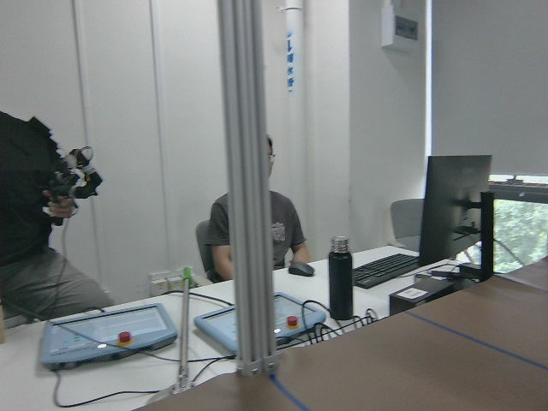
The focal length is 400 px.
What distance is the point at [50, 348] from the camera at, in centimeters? 80.7
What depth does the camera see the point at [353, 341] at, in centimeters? 75.0
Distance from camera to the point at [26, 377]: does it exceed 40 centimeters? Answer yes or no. yes
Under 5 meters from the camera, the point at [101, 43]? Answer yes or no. yes
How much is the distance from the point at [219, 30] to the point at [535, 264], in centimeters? 113.2
